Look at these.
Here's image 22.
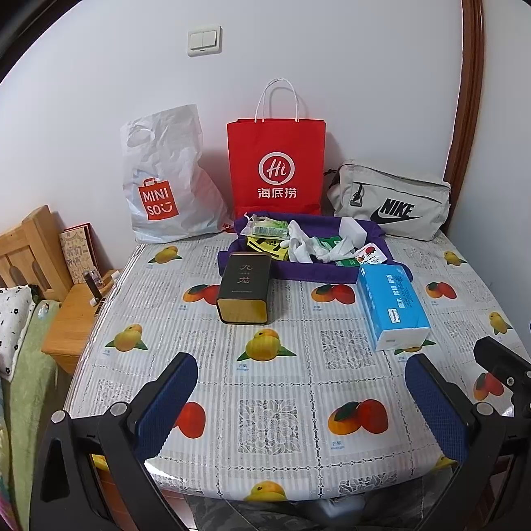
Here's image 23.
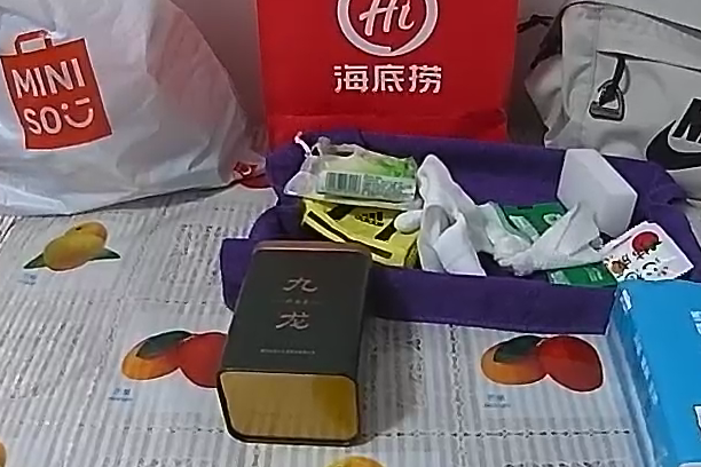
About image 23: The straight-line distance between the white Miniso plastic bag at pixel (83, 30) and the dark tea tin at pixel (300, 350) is 31 centimeters.
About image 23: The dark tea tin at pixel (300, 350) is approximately 8 centimeters in width.
